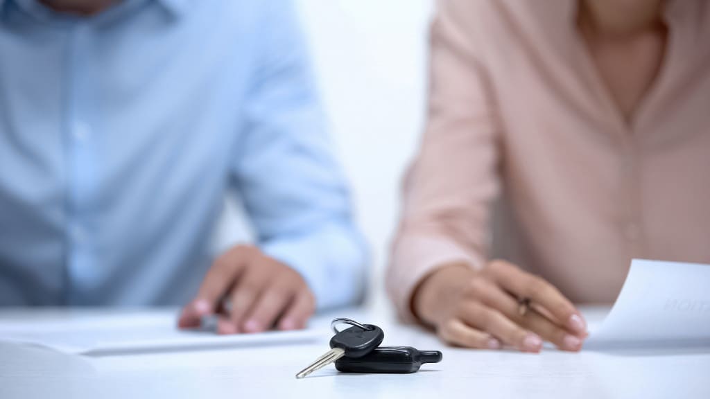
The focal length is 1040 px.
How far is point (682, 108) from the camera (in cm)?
103.8
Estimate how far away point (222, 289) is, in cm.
95.7
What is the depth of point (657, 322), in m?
0.765
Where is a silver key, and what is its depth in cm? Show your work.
Location: (347, 344)
Endpoints: (296, 374), (379, 327)
Span in the image = √((379 − 296)² + (374 − 327)²) = 95 px
Physical span ≈ 6.3 cm
Depth = focal length × physical span ÷ span in the image = 1040 × 6.3 ÷ 95 = 69.0 cm
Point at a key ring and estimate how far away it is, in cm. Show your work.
Location: (347, 322)
Endpoints: (330, 322), (374, 329)
Span in the image = √((374 − 330)² + (329 − 322)²) = 45 px
Physical span ≈ 3.0 cm
Depth = focal length × physical span ÷ span in the image = 1040 × 3.0 ÷ 45 = 69.3 cm
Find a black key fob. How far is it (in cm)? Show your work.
Location: (389, 361)
Endpoints: (335, 366), (442, 357)
Span in the image = √((442 − 335)² + (366 − 357)²) = 107 px
Physical span ≈ 7.1 cm
Depth = focal length × physical span ÷ span in the image = 1040 × 7.1 ÷ 107 = 69.0 cm
